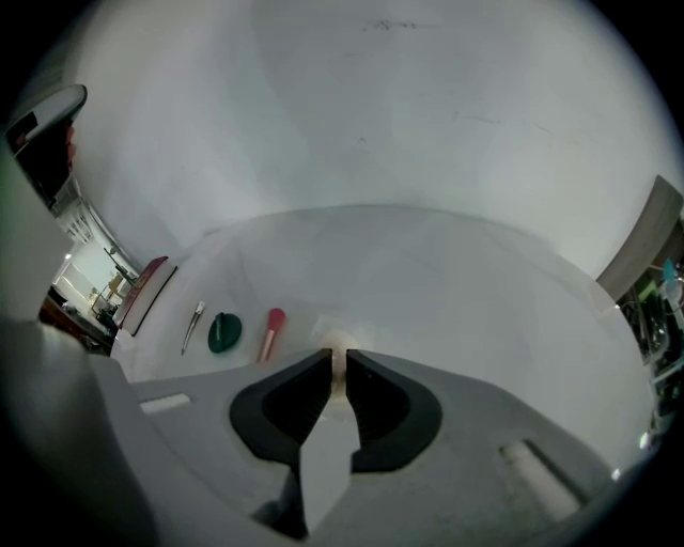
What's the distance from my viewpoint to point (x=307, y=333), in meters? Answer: 0.171
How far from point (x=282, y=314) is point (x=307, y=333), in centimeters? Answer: 4.2
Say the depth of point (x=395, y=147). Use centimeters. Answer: 22.3
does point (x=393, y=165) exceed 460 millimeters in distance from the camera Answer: nope
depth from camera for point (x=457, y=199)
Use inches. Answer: 9.9
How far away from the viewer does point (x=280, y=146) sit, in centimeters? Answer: 25.5
